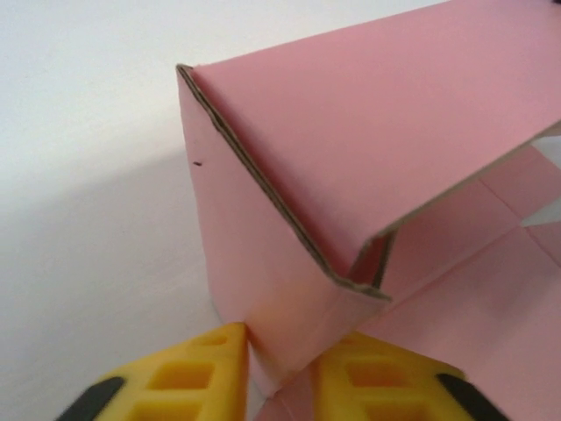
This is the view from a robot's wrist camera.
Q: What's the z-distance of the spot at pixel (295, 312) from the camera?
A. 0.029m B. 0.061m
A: B
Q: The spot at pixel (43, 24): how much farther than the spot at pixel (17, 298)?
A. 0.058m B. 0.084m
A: B
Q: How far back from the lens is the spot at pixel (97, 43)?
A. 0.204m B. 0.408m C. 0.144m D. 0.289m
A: A
